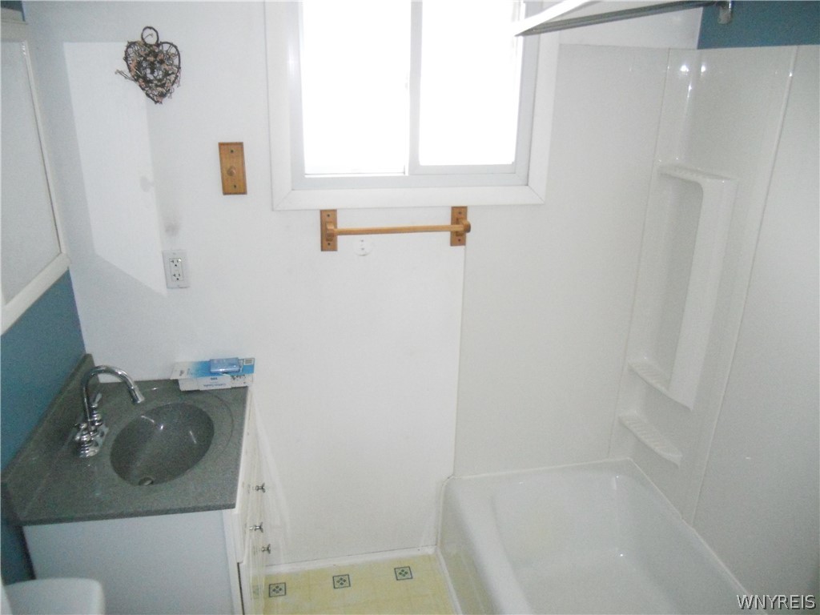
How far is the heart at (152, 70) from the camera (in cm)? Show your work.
Opposite edges: (126, 43), (179, 85)
Physical size ≈ 17.6 cm
Apparent size = sqrt((179 - 126)^2 + (85 - 43)^2) = 68 px
Focal length ≈ 640 px
Distance from the camera = focal length * physical size / apparent size = 640 * 17.6 / 68 = 165.6 cm
